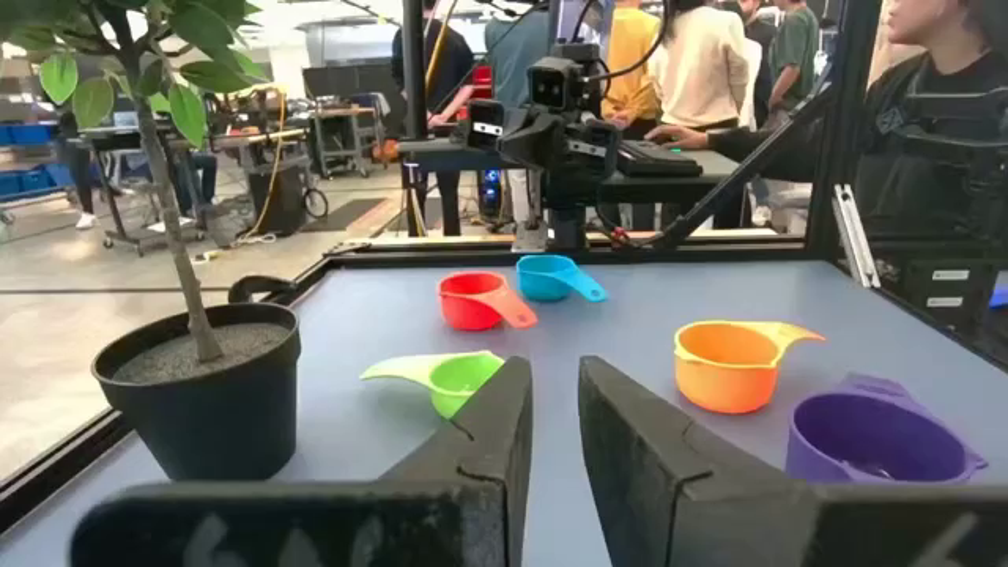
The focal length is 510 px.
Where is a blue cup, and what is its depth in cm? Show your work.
Location: (552, 274)
Edges: (518, 278), (591, 278)
Size in pixels = 591 - 518 = 73 px
Real size ≈ 9.5 cm
Depth = focal length · real size / size in pixels = 510 · 9.5 / 73 = 66.4 cm
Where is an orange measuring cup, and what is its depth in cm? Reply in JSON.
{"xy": [741, 383], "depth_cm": 38.2}
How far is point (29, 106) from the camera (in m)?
4.74
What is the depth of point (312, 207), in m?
5.90
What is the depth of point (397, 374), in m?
0.43
